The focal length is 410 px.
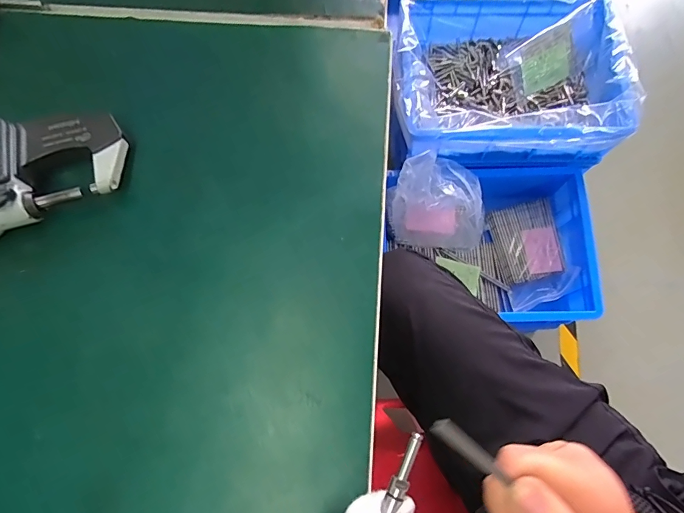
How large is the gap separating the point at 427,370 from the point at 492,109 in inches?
22.94

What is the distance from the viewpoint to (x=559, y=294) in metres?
0.76

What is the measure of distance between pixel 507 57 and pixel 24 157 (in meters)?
0.77

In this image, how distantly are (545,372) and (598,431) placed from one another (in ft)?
0.23

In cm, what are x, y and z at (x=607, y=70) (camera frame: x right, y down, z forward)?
(47.2, -32.8, 71.1)

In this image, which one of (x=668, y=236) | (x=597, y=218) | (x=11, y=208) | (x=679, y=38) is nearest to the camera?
(x=11, y=208)

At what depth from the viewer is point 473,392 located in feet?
1.29

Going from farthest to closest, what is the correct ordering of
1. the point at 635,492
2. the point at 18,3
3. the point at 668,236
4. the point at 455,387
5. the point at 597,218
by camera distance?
the point at 597,218 > the point at 668,236 > the point at 455,387 > the point at 635,492 > the point at 18,3

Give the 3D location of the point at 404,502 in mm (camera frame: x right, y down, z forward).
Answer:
(26, 103, 163)

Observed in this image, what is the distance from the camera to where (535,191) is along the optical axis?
32.16 inches

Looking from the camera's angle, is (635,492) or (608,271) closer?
(635,492)

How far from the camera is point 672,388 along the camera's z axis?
4.277ft

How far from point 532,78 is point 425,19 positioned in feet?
0.75

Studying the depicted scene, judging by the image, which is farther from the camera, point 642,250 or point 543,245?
point 642,250

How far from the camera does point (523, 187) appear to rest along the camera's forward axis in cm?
81.6

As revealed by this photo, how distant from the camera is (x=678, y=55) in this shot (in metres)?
1.07

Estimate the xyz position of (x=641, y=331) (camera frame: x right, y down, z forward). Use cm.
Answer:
(104.3, 26.3, 133.5)

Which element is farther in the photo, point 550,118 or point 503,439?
point 550,118

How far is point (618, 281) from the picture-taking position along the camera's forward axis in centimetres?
133.4

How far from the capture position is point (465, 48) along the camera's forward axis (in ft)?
2.71

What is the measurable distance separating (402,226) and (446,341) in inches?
15.48

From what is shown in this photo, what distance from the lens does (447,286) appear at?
0.45 metres

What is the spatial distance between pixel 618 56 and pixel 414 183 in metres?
0.42
